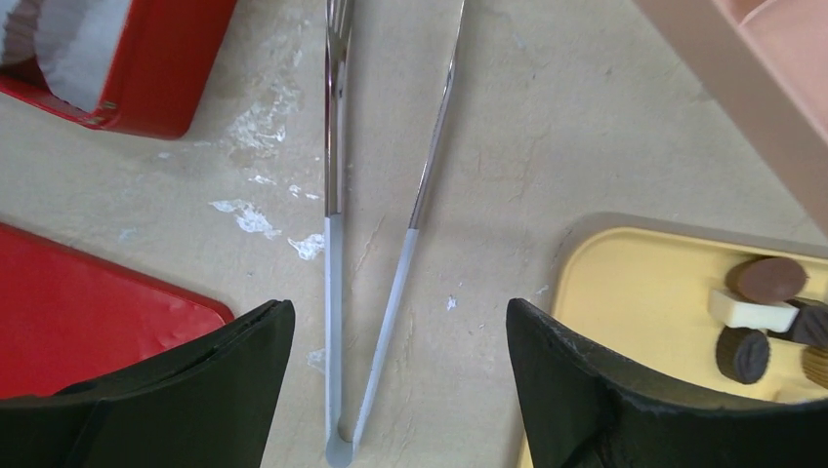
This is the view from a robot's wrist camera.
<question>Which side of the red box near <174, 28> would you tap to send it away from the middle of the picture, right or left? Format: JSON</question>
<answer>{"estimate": "right"}</answer>
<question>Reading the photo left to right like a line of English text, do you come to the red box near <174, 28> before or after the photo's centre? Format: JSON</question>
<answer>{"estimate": "before"}</answer>
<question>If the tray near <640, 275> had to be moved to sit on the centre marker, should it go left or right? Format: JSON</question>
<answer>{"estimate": "left"}</answer>
